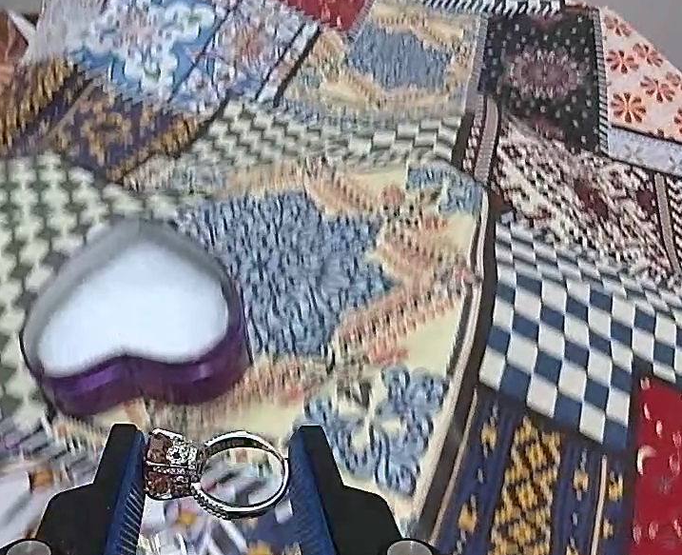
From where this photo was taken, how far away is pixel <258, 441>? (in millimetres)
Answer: around 205 millimetres
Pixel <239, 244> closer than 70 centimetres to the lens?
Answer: yep
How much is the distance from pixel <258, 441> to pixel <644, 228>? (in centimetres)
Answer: around 38.3 centimetres
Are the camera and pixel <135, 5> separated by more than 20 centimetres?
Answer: yep
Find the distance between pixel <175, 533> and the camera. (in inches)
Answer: around 7.0 inches
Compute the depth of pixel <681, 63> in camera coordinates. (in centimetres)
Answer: around 124.1 centimetres
